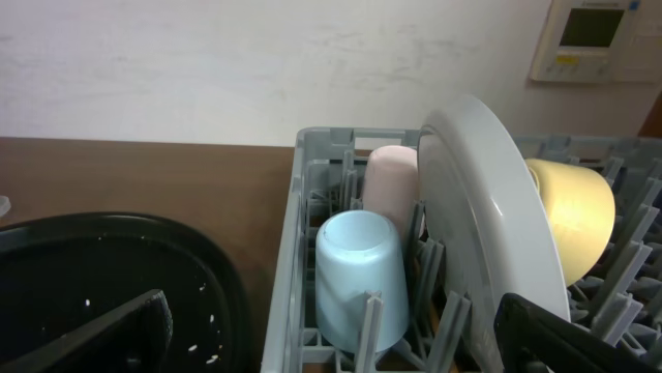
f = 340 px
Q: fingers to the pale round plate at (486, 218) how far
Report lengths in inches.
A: 3.4 inches
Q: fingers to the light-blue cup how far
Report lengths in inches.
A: 4.6 inches
